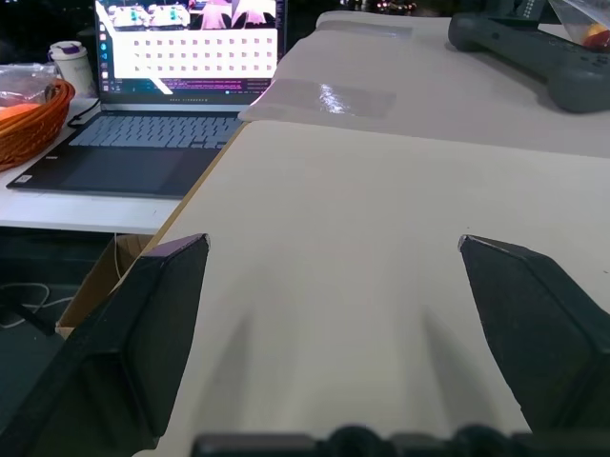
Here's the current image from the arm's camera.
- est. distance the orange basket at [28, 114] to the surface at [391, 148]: 496 mm.
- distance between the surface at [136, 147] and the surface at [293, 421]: 498 mm.
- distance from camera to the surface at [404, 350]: 144 mm.
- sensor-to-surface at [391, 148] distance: 263 mm.
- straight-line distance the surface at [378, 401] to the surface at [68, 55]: 756 mm.
